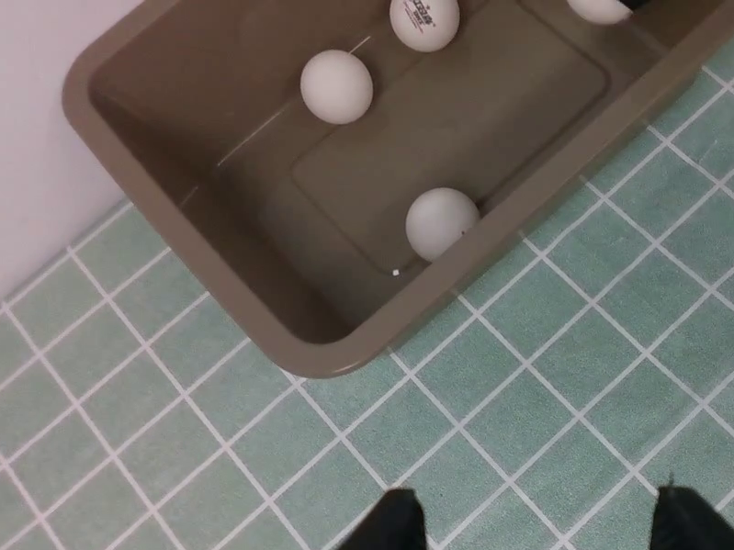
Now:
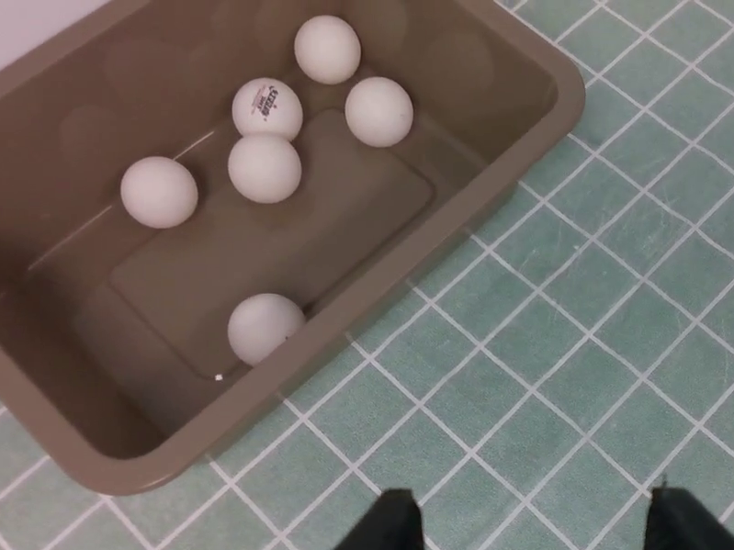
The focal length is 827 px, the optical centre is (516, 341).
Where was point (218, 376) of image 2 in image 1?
[395, 272]
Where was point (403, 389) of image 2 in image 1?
[576, 287]
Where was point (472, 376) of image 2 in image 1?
[647, 274]
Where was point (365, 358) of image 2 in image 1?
[536, 255]
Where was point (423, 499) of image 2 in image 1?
[596, 399]
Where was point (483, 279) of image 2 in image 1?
[660, 173]
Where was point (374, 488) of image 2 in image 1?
[546, 386]
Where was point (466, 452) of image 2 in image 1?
[640, 352]
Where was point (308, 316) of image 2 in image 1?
[482, 211]
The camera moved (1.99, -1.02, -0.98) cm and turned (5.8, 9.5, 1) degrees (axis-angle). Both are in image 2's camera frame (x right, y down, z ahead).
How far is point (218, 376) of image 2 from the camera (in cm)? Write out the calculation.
In image 1: (395, 272)
Lens distortion: small
Corrected for the turn = (395, 272) rotated by (-5.8, -9.5, -1) degrees = (250, 358)
Disparity in x = 250 − 218 = 32 px
Pixels from centre = 250 − 516 = -266 px
Depth = (focal length × move right − pixels from centre × move ahead) ÷ disparity = (827 × 1.99 − (-266) × (-0.98)) ÷ 32 = (1645.73 − 260.68) ÷ 32 = 1385.05 ÷ 32 = 43.3 cm
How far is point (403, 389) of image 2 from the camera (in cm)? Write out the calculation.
In image 1: (576, 287)
Lens distortion: small
Corrected for the turn = (576, 287) rotated by (-5.8, -9.5, -1) degrees = (438, 371)
Disparity in x = 438 − 403 = 35 px
Pixels from centre = 438 − 516 = -78 px
Depth = (focal length × move right − pixels from centre × move ahead) ÷ disparity = (827 × 1.99 − (-78) × (-0.98)) ÷ 35 = (1645.73 − 76.44) ÷ 35 = 1569.29 ÷ 35 = 44.8 cm
